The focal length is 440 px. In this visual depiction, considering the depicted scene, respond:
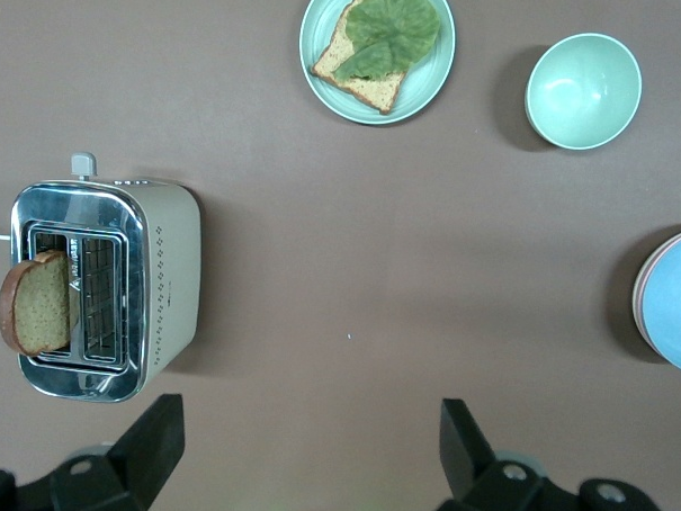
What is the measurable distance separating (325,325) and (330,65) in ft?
1.179

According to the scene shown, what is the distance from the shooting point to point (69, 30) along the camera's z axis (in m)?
0.592

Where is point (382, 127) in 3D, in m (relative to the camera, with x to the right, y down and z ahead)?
(0.057, -0.174, 0.595)

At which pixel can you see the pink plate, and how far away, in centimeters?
(638, 288), 58.3 centimeters

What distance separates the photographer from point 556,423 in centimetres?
65.5

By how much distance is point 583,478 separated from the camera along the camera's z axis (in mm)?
668

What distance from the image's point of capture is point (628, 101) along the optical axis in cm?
53.7

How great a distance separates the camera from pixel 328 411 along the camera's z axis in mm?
672

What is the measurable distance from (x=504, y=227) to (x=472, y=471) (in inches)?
21.28

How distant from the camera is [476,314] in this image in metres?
0.633

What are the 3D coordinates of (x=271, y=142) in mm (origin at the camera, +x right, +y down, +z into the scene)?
(-95, -157, 605)

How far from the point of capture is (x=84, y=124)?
2.011 ft

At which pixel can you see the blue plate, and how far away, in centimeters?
(677, 320), 59.5 centimeters

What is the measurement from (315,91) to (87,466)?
53.7cm

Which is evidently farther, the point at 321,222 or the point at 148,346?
the point at 321,222

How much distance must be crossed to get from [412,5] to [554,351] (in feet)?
1.687

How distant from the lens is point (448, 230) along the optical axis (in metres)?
0.614

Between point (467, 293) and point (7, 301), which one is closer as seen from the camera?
point (7, 301)
